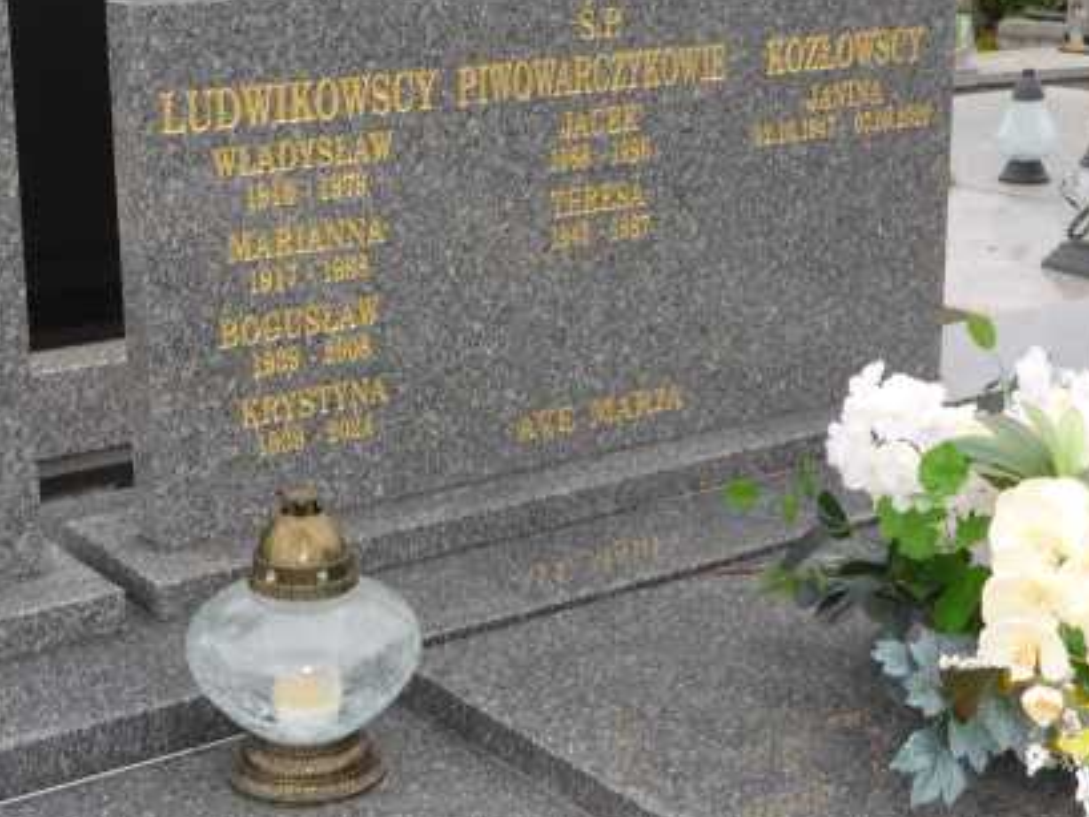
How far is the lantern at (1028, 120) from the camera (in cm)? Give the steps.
Edges: (1028, 68), (1024, 187)
Real size ≈ 28.6 cm
Size in the image = sqrt((1028 - 1024)^2 + (187 - 68)^2) = 119 px
Focal length ≈ 2210 px
Distance from the camera = focal length * real size / size in the image = 2210 * 28.6 / 119 = 531.1 cm
